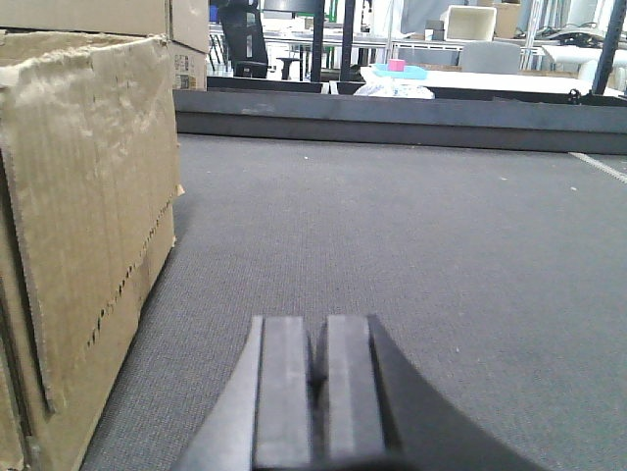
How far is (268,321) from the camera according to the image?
0.107 m

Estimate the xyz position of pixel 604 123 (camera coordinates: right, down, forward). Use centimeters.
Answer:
(51.4, -17.0, 86.5)

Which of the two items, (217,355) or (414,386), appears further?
(217,355)

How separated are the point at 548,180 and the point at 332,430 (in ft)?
2.444

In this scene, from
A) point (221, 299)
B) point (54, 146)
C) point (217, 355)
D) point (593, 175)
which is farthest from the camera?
point (593, 175)

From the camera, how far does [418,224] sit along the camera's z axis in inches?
22.07

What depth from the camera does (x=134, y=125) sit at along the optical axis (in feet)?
1.021

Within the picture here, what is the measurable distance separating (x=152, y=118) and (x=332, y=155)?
467 mm

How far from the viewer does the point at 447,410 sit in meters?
0.078

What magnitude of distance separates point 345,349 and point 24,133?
146 millimetres

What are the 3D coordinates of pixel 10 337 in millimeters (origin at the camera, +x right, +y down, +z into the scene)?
(-111, 43, 179)

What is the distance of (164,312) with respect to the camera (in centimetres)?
38.0

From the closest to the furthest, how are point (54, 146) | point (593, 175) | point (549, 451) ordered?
1. point (54, 146)
2. point (549, 451)
3. point (593, 175)

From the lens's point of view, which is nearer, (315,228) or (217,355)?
(217,355)

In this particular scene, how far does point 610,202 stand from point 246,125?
579 mm

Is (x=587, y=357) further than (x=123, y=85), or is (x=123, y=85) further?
(x=587, y=357)

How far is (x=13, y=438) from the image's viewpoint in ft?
0.601

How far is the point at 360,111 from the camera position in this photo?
85.8cm

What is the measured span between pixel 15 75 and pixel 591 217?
621 millimetres

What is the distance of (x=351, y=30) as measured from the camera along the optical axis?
1.782 meters

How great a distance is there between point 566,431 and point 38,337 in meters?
0.288

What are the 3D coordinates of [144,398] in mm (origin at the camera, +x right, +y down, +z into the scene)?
(-103, 109, 297)

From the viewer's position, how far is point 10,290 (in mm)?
177
